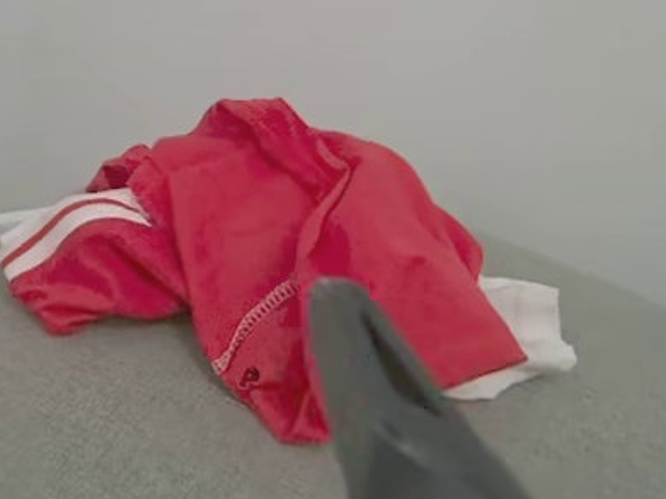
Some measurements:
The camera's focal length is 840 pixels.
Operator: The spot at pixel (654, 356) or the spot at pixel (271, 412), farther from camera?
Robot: The spot at pixel (654, 356)
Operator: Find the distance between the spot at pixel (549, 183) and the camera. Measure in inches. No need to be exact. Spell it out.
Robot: Twenty-eight inches
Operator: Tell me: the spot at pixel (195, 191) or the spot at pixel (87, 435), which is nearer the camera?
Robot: The spot at pixel (87, 435)
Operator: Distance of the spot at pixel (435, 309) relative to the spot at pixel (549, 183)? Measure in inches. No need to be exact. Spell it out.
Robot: Sixteen inches
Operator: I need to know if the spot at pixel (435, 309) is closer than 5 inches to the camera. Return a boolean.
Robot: False
